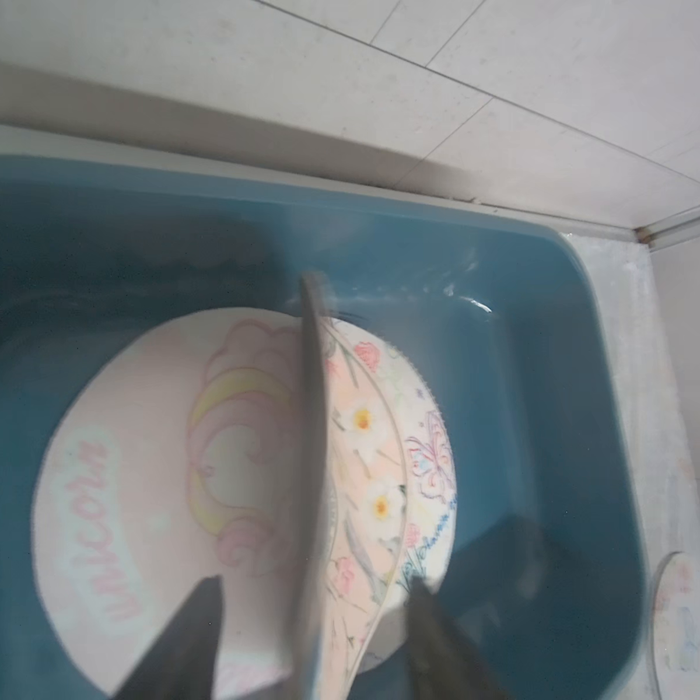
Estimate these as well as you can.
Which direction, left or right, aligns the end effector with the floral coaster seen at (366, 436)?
right
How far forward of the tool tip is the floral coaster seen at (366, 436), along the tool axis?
about 110 millimetres
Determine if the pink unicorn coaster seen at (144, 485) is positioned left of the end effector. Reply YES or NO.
YES
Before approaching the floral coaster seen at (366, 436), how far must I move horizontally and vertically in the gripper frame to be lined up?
right by 26 millimetres, then down by 42 millimetres
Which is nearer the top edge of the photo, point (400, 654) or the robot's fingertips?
the robot's fingertips
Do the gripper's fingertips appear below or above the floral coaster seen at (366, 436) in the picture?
below
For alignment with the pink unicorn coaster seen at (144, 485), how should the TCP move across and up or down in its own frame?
left by 70 millimetres, then down by 25 millimetres
